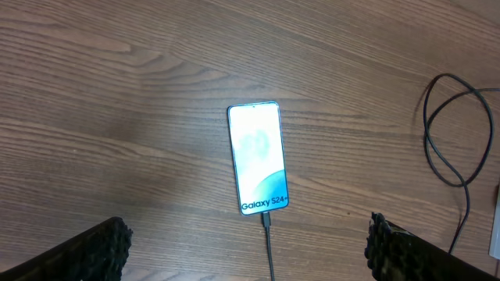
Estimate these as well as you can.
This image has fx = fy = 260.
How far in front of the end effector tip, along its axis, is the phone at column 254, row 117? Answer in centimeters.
26.7 centimetres more.
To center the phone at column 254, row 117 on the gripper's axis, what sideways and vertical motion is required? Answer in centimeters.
Go 0.5 centimetres to the right and 5.6 centimetres down.
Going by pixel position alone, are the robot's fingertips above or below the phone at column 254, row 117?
The robot's fingertips appear below the phone at column 254, row 117 in the picture.
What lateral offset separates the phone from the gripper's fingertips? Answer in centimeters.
Something like 0.5 centimetres to the right.
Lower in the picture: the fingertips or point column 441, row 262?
Point column 441, row 262 is lower in the picture.
